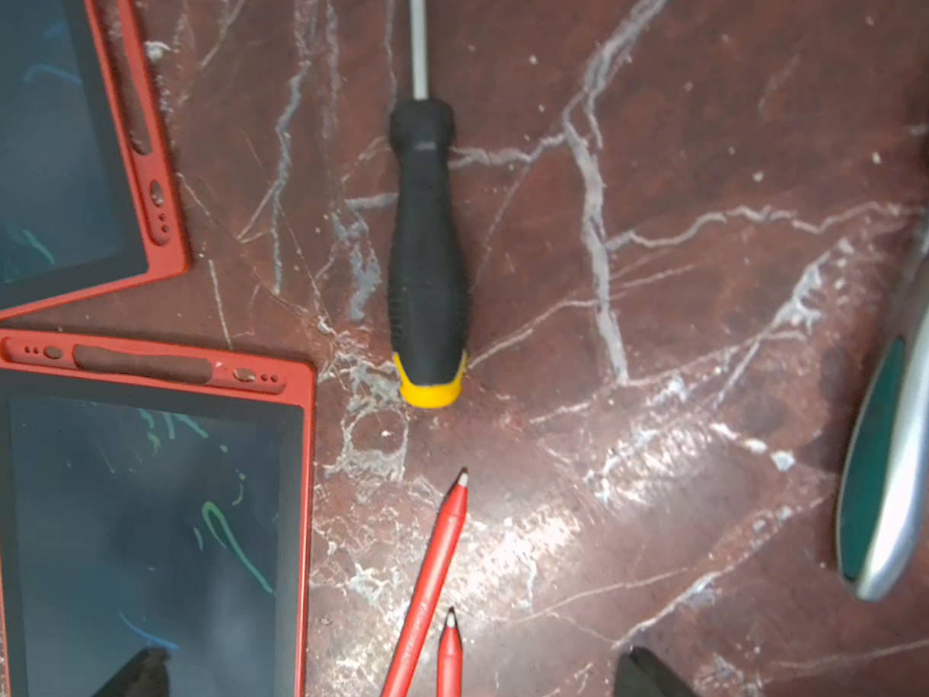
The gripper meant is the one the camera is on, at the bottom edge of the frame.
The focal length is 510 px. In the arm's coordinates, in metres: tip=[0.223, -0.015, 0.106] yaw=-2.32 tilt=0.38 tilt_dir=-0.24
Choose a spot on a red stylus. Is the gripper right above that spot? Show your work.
Red stylus: pixel (455, 508)
Spot straight below the gripper: (442, 493)
Error right in the picture ≈ 0.005 m
Error up in the picture ≈ -0.004 m
Picture right, in the arm's axes = (cos(yaw), sin(yaw)) = (cos(-2.32), sin(-2.32)) = (-0.681, -0.732)
Picture up, in the arm's axes = (-sin(yaw), cos(yaw)) = (0.732, -0.681)
Move = error right × picture right + error up × picture up = 0.005 × (-0.681, -0.732) + (-0.004) × (0.732, -0.681) = (-0.006, -0.001) m
Goal = tip + move = (0.223, -0.015) + (-0.006, -0.001) = (0.217, -0.016) m
Length of the move = √((-0.006)² + (-0.001)²) = 0.006 m
Lined up (within 0.02 m)? 0.006 < 0.02, so yes
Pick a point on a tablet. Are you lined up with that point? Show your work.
Tablet: pixel (151, 473)
Spot straight below the gripper: (442, 493)
Error right in the picture ≈ -0.118 m
Error up in the picture ≈ 0.001 m
Picture right, in the arm's axes = (cos(yaw), sin(yaw)) = (cos(-2.32), sin(-2.32)) = (-0.681, -0.732)
Picture up, in the arm's axes = (-sin(yaw), cos(yaw)) = (0.732, -0.681)
Move = error right × picture right + error up × picture up = -0.118 × (-0.681, -0.732) + 0.001 × (0.732, -0.681) = (0.081, 0.086) m
Goal = tip + move = (0.223, -0.015) + (0.081, 0.086) = (0.304, 0.071) m
Length of the move = √(0.081² + 0.086²) = 0.118 m
Lined up (within 0.02 m)? 0.118 ≥ 0.02, so no
